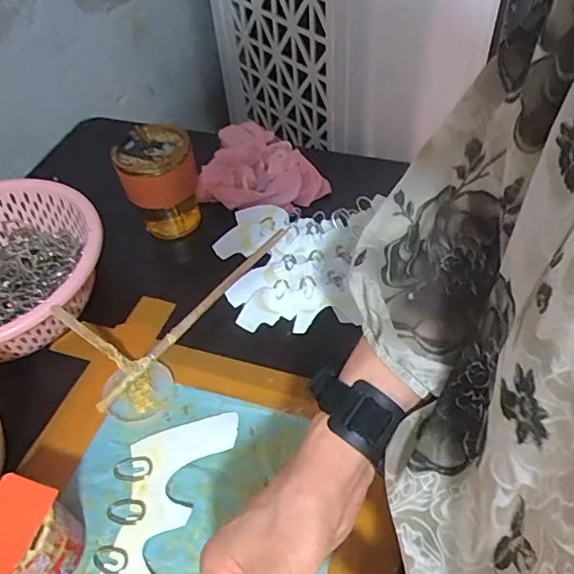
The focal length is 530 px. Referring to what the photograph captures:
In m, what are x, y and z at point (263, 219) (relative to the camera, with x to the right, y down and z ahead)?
(-0.027, -0.077, 0.606)

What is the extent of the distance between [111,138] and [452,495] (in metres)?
0.670

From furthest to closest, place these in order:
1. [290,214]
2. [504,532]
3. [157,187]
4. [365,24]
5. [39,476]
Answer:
[365,24]
[290,214]
[157,187]
[39,476]
[504,532]

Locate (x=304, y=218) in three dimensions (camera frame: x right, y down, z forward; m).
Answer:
(0.021, -0.080, 0.623)

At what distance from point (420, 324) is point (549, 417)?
13.3 centimetres

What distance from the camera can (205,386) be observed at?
20.10 inches

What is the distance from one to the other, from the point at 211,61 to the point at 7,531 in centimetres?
93.4

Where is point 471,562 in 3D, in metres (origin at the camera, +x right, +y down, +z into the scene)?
(0.080, 0.120, 0.232)

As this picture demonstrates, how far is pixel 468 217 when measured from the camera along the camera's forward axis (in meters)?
0.316

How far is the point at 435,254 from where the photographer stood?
12.70 inches

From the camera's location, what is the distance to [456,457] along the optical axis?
0.280 meters

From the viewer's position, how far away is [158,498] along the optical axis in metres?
0.441

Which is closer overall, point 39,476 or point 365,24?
point 39,476

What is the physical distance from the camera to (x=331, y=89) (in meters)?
0.812

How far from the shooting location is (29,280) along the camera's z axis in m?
0.568

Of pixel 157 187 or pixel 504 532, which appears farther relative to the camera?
pixel 157 187

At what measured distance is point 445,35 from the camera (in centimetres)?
68.4

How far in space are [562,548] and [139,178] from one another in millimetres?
486

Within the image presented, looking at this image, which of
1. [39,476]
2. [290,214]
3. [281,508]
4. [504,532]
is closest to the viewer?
[504,532]

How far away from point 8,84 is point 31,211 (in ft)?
0.590

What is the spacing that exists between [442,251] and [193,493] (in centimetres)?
28.8

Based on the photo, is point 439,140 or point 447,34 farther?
point 447,34

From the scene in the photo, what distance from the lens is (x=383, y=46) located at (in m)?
0.703
